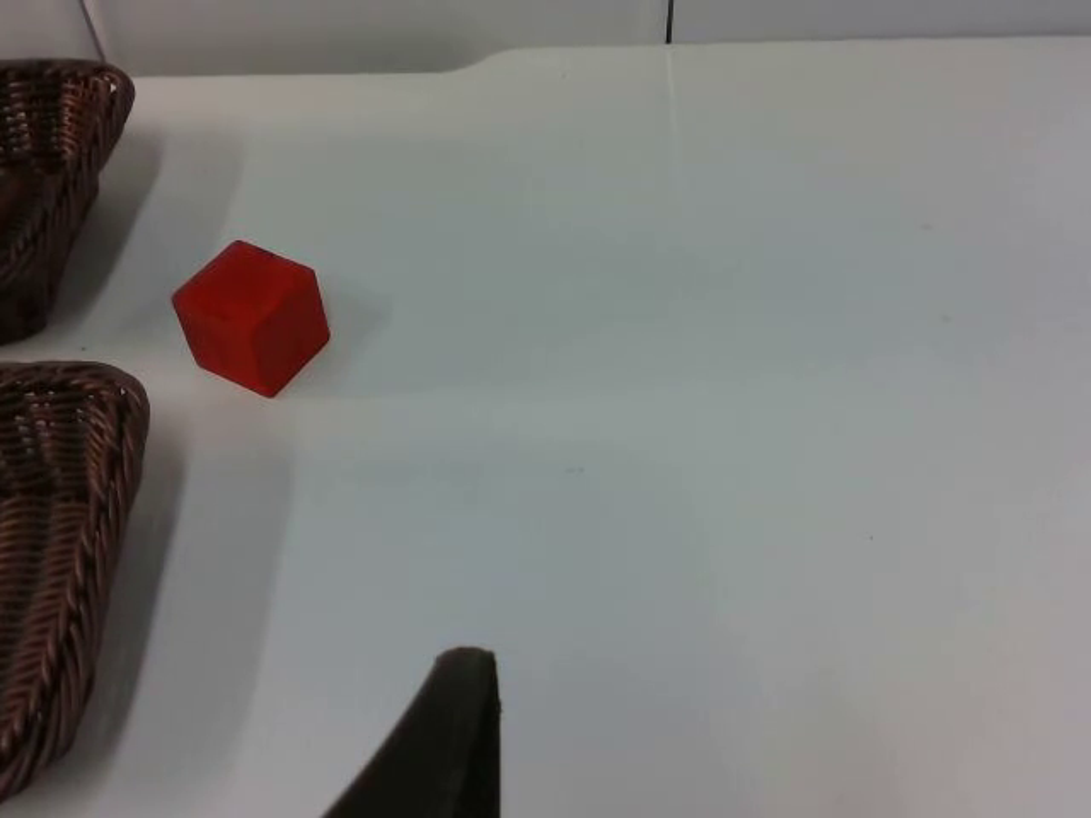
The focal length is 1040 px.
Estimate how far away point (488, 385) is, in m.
0.53
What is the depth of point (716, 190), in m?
0.62
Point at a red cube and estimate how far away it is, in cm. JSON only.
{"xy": [249, 317], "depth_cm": 49.4}
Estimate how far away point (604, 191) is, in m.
0.62
